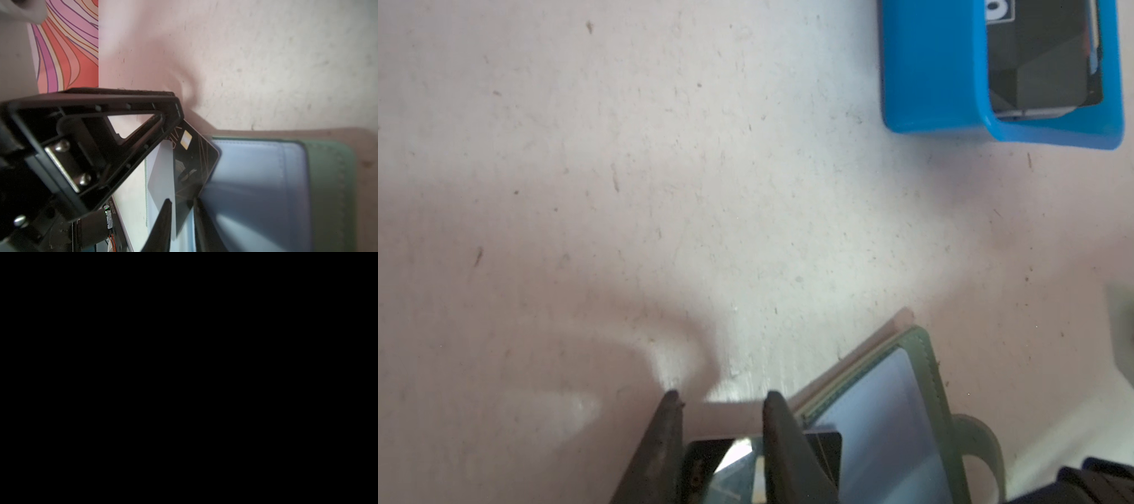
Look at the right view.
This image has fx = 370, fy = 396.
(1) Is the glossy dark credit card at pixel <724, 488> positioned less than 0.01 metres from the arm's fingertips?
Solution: nope
